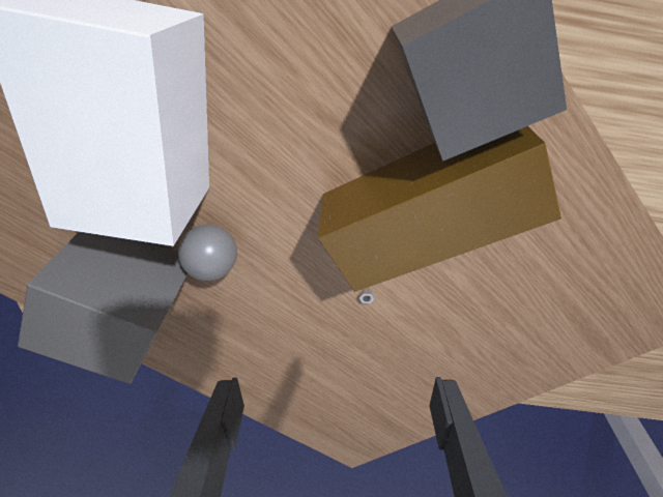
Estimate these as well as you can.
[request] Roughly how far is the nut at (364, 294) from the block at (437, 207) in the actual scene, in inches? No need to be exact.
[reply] 4 inches
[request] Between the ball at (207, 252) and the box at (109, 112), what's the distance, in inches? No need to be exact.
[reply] 4 inches
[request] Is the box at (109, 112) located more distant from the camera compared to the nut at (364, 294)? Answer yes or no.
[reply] no
